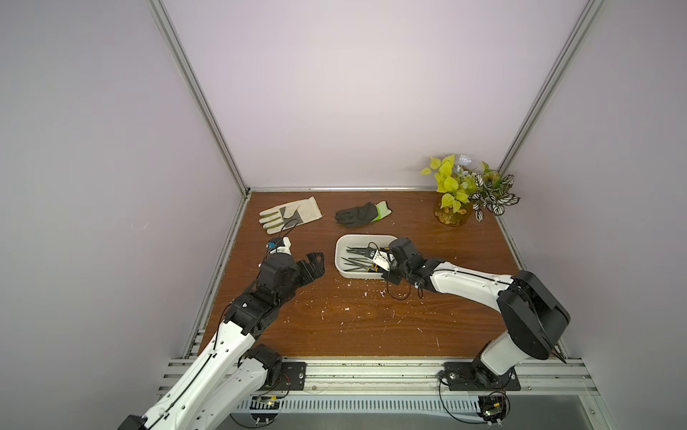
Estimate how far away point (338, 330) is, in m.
0.840
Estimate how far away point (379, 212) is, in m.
1.140
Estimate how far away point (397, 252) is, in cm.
71.2
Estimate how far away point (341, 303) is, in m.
0.895
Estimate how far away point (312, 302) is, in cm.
89.8
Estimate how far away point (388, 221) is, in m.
1.125
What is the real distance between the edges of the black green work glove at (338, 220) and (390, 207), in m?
0.244
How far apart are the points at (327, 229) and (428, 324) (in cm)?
52.6
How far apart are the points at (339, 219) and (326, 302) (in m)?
0.360
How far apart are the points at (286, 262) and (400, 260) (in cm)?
31.7
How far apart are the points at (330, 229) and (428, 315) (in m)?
0.500
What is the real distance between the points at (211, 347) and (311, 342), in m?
0.402
